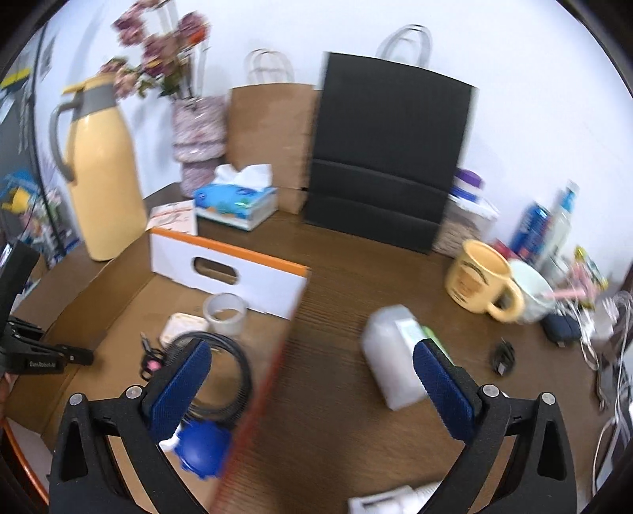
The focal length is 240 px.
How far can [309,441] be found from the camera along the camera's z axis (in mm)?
169

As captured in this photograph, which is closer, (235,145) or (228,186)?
(228,186)

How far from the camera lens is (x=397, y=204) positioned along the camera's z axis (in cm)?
38.6

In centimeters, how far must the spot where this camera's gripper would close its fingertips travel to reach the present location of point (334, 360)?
12.4

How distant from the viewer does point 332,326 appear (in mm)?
273

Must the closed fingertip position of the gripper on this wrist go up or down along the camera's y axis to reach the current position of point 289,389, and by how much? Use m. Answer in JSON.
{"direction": "down", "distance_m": 0.076}

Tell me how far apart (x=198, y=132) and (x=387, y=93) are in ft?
1.198

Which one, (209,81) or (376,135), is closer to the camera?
(376,135)

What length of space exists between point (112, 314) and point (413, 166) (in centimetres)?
47.9

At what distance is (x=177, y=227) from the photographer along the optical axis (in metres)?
0.361

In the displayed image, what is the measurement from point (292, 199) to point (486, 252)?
0.367 meters

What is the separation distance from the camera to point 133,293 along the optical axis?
0.254 meters

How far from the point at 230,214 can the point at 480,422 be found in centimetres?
42.0

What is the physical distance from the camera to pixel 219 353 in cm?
22.5

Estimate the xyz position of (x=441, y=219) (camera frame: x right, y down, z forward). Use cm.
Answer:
(22.4, -8.6, 37.7)

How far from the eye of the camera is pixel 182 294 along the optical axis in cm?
27.6

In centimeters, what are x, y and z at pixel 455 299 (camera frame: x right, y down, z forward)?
(21.7, 4.6, 32.4)

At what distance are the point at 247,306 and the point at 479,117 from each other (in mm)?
536

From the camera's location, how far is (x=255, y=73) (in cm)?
38.9

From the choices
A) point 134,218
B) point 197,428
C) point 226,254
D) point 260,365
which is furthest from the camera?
point 134,218

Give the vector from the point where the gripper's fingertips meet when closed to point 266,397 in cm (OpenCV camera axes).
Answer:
(-4.3, 8.1, 6.7)

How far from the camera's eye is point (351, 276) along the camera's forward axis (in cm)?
34.6

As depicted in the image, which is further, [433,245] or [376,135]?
[433,245]

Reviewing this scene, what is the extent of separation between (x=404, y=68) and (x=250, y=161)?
345mm

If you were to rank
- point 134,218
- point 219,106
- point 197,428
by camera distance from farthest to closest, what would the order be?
point 219,106 > point 134,218 > point 197,428

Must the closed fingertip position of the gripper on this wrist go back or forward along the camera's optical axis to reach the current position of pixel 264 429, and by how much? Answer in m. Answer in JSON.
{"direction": "forward", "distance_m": 0.043}

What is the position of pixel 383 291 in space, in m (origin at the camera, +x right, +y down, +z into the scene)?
(0.099, 0.032, 0.328)
